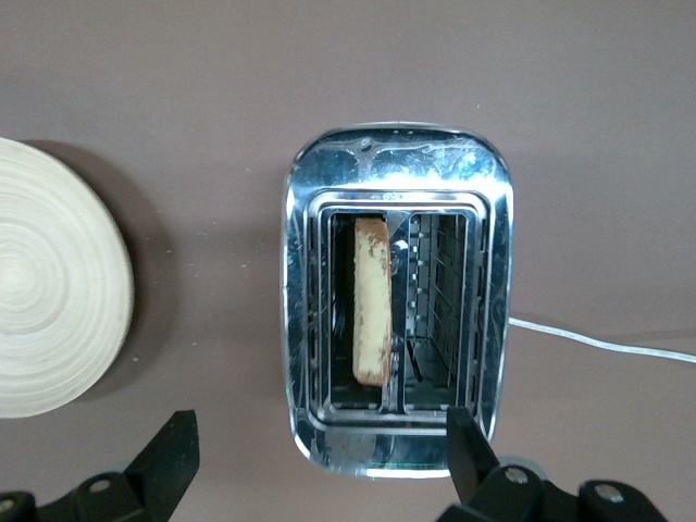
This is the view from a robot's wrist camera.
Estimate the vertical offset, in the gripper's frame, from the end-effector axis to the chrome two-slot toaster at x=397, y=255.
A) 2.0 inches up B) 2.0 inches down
A)
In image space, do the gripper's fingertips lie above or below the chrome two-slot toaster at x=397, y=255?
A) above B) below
B)
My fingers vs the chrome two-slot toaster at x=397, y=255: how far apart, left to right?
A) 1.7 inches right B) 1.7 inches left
A)
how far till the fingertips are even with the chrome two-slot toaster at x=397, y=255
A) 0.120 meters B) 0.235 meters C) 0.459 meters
A)
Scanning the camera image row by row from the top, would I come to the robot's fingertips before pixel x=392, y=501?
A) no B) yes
B)
